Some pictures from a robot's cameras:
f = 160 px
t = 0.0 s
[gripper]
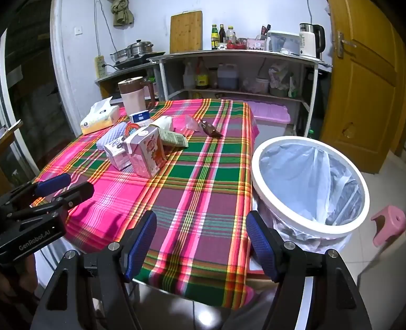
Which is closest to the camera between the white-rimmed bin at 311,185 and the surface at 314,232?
The surface at 314,232
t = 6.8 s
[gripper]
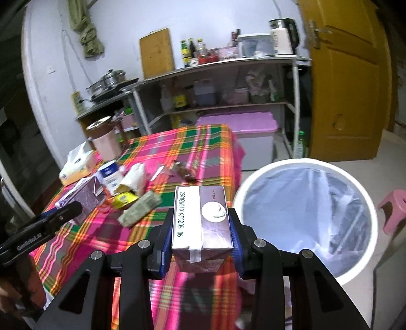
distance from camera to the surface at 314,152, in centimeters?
93.7 centimetres
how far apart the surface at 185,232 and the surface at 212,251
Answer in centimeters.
2.0 centimetres
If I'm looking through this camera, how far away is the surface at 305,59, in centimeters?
59.0 centimetres
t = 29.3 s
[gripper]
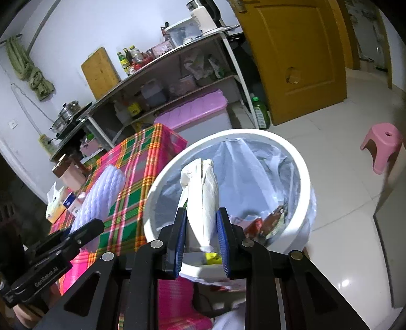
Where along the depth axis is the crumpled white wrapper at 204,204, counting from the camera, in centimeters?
11.5 centimetres
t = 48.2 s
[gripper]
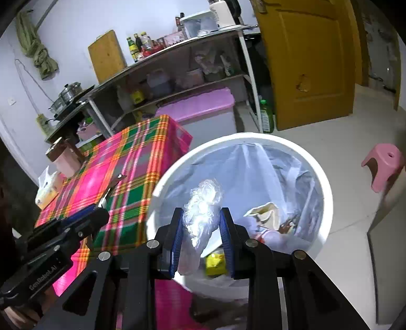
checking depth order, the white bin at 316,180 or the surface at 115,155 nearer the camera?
The white bin at 316,180
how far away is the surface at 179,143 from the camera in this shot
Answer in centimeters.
45.8 centimetres
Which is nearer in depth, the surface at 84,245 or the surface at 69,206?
The surface at 84,245
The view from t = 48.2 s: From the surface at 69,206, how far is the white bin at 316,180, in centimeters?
52.9 centimetres
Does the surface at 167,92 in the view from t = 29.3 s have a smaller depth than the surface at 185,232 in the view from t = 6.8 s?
No
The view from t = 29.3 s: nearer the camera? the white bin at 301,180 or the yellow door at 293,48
The white bin
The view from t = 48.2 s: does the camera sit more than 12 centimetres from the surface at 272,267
No
